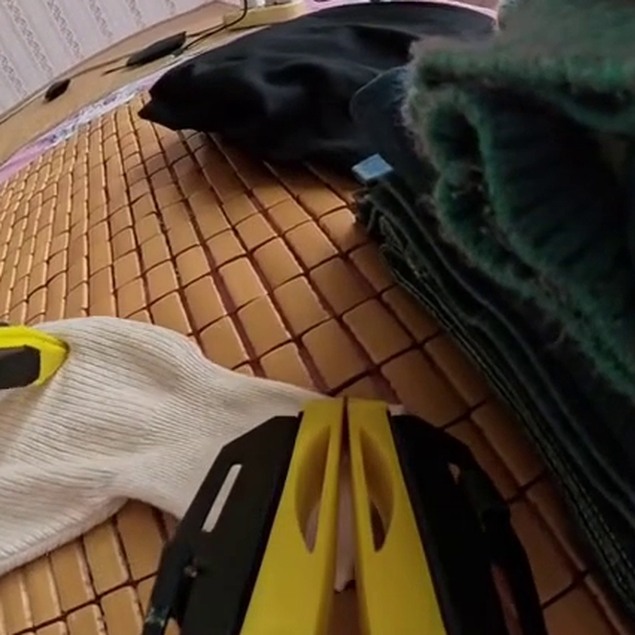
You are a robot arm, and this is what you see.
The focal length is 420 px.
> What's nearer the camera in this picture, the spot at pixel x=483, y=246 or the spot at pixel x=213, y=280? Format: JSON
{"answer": "spot at pixel x=483, y=246"}
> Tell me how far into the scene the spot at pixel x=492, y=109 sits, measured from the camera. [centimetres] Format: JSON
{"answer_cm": 10}
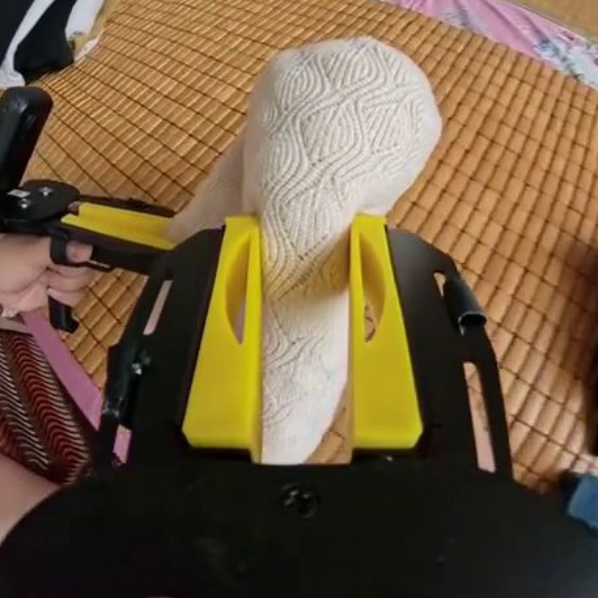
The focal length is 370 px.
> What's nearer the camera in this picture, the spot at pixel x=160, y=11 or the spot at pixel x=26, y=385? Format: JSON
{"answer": "spot at pixel x=26, y=385"}
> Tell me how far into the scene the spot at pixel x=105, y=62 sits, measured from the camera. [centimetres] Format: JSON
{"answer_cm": 73}
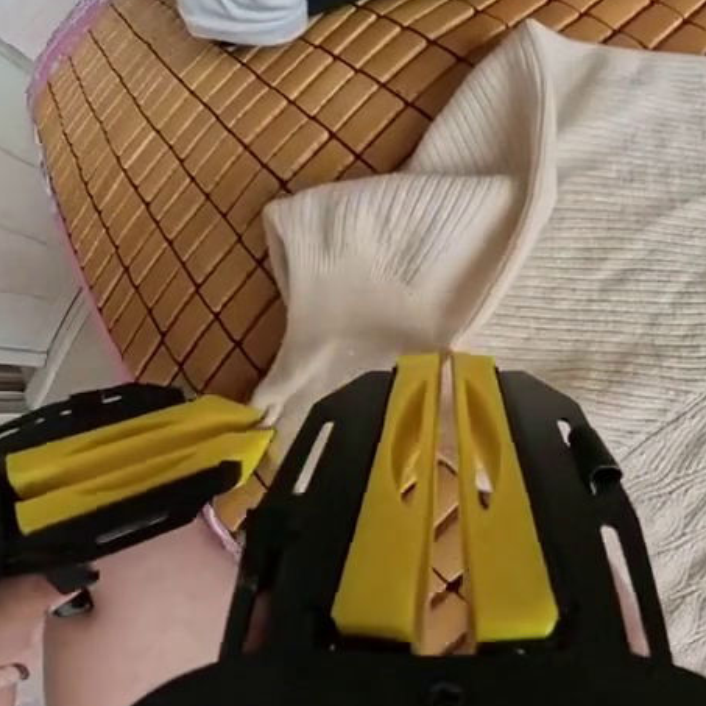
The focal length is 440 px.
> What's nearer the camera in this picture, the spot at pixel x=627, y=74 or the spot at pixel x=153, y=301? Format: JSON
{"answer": "spot at pixel x=627, y=74"}
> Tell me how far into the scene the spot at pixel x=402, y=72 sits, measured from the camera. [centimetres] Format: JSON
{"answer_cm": 25}
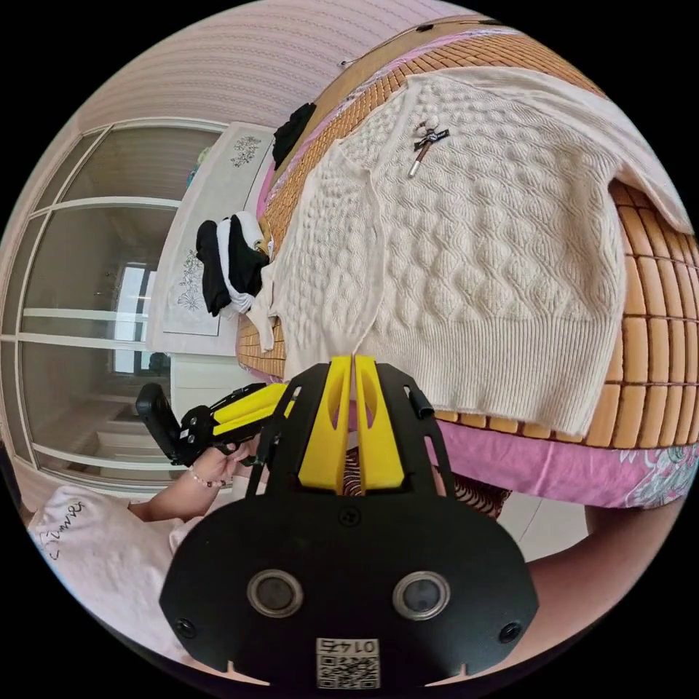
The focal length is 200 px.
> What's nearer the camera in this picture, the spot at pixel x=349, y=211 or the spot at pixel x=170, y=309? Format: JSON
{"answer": "spot at pixel x=349, y=211"}
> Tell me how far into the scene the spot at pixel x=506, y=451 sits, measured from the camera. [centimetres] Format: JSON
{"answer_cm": 13}
